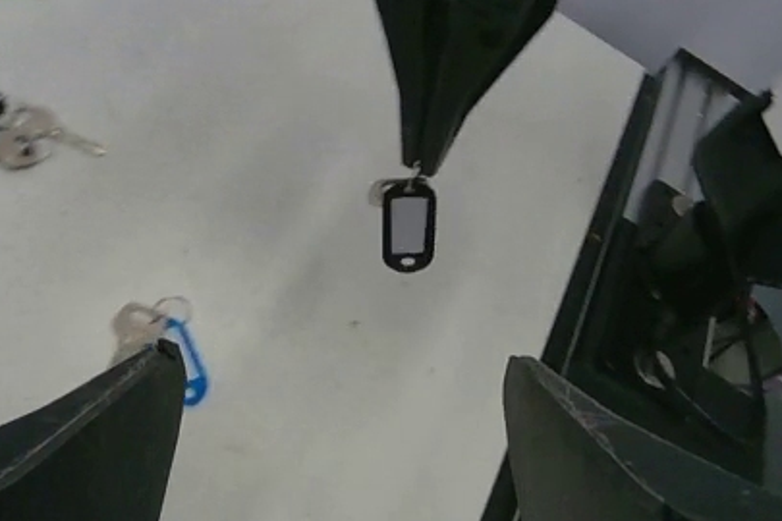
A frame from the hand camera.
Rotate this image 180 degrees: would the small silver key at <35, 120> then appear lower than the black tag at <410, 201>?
yes
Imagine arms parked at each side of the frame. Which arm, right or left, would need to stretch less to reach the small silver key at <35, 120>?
left
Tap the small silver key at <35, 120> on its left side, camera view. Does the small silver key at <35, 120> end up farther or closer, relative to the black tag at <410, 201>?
closer
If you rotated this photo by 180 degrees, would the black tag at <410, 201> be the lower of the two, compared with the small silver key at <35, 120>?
no
